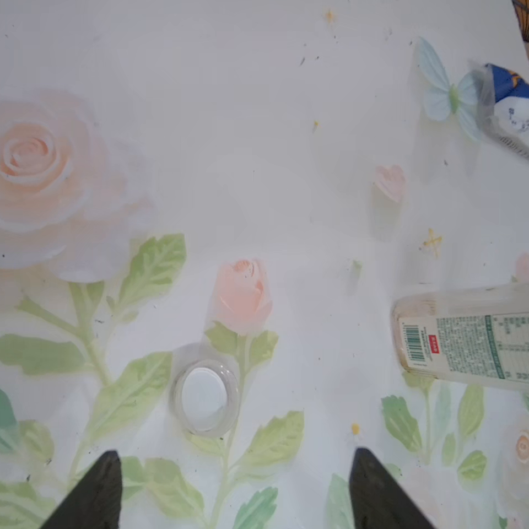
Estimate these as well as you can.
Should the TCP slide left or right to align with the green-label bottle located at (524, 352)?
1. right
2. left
1.

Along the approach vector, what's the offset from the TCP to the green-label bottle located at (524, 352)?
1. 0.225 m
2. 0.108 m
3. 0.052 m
2.

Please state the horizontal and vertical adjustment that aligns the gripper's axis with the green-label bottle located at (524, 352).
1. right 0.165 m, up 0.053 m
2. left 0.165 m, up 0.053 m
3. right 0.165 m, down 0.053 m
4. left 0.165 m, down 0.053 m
3.

